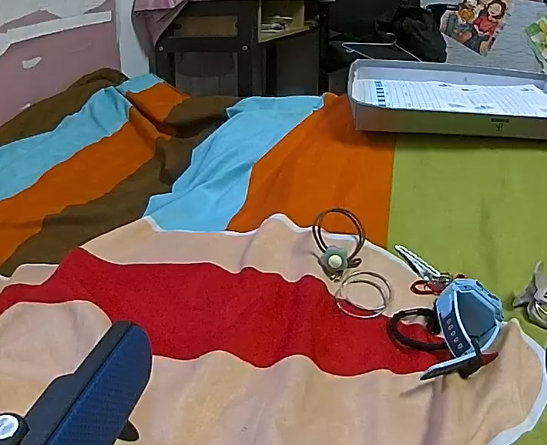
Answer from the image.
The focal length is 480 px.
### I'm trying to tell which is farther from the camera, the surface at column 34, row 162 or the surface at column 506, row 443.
the surface at column 34, row 162

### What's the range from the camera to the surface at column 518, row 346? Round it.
around 33 cm

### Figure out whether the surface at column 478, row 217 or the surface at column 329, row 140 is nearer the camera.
the surface at column 478, row 217

